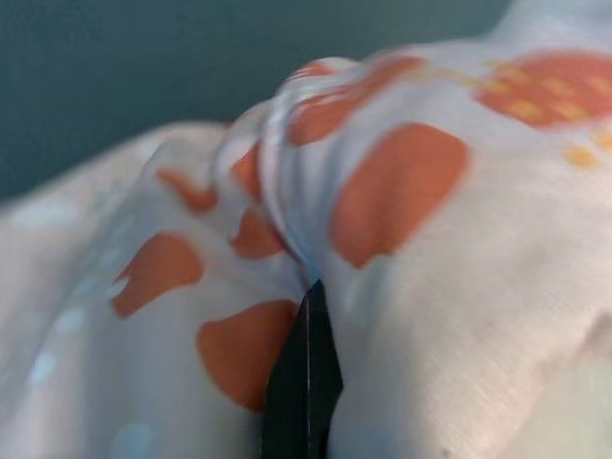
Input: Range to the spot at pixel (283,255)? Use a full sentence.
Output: The range from the camera to the spot at pixel (283,255) is 10.1 cm.
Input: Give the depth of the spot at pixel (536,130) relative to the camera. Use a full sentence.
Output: The camera depth at the spot at pixel (536,130) is 7.8 cm.
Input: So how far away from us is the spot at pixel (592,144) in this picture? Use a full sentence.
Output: The distance from the camera to the spot at pixel (592,144) is 7.4 cm.
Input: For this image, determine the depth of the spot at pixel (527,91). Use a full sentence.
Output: The distance from the camera to the spot at pixel (527,91) is 8.5 cm.
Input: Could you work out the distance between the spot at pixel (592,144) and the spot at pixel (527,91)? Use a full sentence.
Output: The segment joining the spot at pixel (592,144) and the spot at pixel (527,91) has a length of 1.8 cm.
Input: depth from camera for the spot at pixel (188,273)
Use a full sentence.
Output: The spot at pixel (188,273) has a depth from the camera of 9.4 cm.
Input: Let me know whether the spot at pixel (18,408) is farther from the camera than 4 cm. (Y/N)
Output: Y
